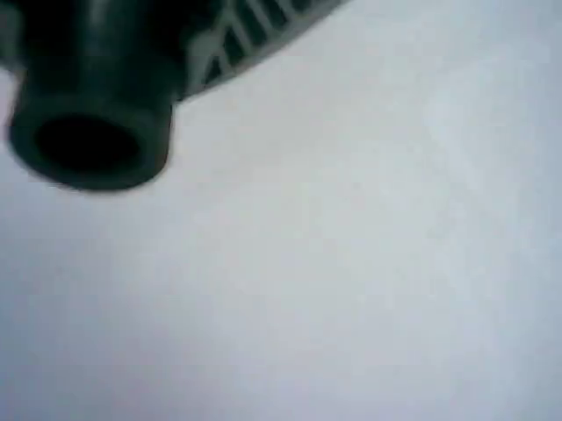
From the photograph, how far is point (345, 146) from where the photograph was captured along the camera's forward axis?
16.5 cm

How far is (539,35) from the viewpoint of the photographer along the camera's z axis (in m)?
0.144

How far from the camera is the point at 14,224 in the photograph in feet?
0.613

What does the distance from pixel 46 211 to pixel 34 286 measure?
0.151 feet

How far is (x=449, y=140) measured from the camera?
162 millimetres

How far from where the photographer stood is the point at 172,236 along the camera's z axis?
18.7 centimetres

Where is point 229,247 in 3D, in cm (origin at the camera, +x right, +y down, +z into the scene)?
(-2.2, 2.1, 18.9)

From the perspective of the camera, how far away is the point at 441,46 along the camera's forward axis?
147 millimetres

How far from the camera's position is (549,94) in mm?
153

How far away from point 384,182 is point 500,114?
51mm

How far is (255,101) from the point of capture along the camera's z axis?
0.158 meters

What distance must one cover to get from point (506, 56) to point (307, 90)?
74mm

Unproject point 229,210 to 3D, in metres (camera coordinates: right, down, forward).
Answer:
(-0.021, 0.003, 0.180)
